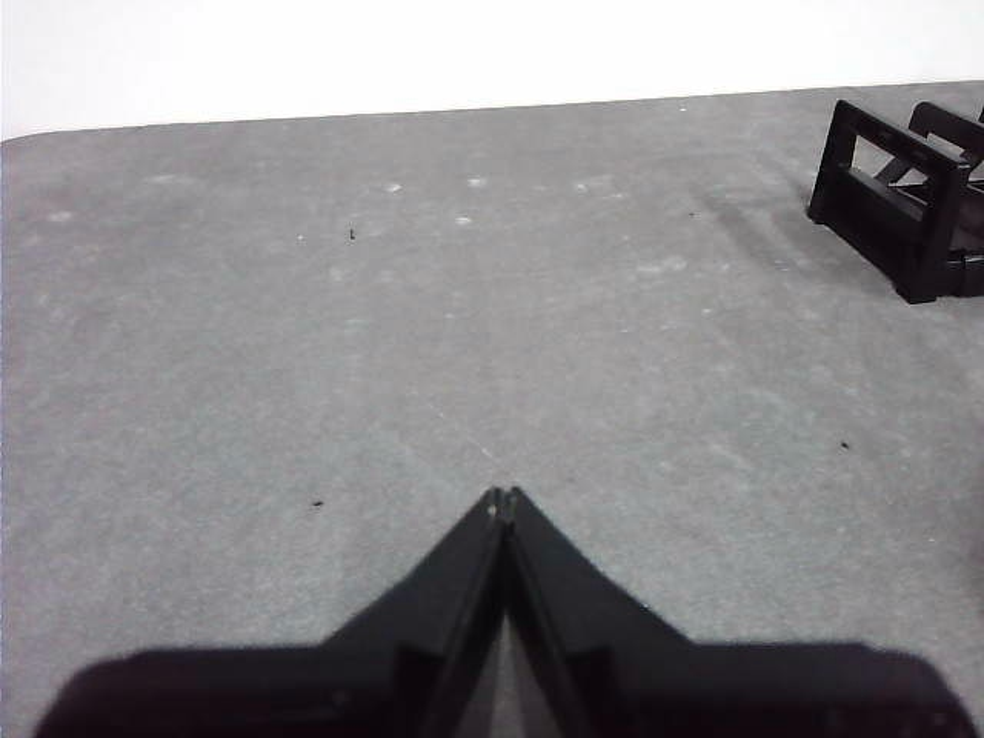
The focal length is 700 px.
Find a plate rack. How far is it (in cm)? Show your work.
Position in the image: (901, 192)
Edge pixels: (894, 125), (894, 286)
Size in pixels = 286 - 125 = 161 px
True size ~ 8.9 cm
Distance from the camera = focal length * true size / size in pixels = 700 * 8.9 / 161 = 38.7 cm
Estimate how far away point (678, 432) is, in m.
0.31
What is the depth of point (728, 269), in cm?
42.4
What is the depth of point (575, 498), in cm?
27.5
